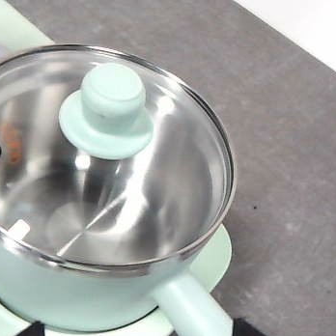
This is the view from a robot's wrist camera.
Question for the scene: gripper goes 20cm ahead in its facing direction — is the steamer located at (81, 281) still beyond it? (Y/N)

N.

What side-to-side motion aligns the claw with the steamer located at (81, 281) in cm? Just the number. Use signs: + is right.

-2.8

